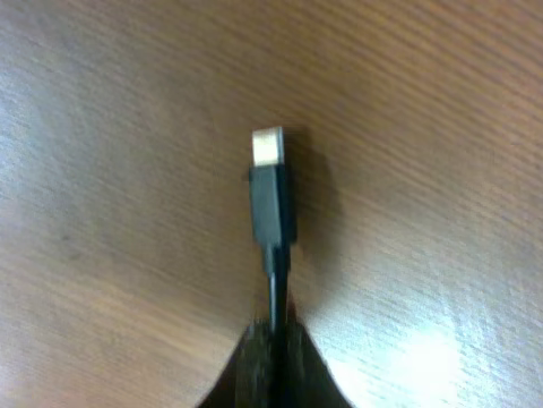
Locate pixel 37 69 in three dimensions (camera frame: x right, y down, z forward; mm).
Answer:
(-55, -32, 88)

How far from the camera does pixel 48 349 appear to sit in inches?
4.18

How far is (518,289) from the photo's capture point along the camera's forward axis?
0.308 ft

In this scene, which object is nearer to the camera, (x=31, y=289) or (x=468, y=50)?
(x=468, y=50)

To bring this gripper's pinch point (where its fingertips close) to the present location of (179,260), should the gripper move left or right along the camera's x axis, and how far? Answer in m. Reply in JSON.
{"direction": "left", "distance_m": 0.027}

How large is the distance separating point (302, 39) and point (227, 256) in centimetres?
5.6

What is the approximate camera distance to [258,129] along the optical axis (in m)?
0.088

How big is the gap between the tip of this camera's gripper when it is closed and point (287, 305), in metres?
0.008

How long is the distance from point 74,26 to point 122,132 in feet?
0.084

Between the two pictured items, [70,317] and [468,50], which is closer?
[468,50]

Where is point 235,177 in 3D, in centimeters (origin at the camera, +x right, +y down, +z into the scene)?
(-0.9, -0.7, 9.1)

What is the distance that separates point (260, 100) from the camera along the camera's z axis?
0.086 meters

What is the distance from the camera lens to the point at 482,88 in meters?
0.083

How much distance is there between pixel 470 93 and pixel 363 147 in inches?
1.07

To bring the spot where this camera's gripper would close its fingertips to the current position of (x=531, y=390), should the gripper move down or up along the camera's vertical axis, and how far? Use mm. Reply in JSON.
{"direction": "down", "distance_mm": 18}

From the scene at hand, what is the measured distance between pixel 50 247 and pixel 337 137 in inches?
3.15

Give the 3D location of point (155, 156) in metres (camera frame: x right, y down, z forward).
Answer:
(-0.028, -0.012, 0.091)

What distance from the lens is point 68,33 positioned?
85mm

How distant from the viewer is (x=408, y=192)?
8.9 cm

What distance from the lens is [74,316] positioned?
10.3 cm

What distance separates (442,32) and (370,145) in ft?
0.096

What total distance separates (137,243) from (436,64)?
85mm

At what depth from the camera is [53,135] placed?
0.091 m

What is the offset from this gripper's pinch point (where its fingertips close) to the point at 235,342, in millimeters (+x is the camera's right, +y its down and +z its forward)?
(-12, 4, 7)
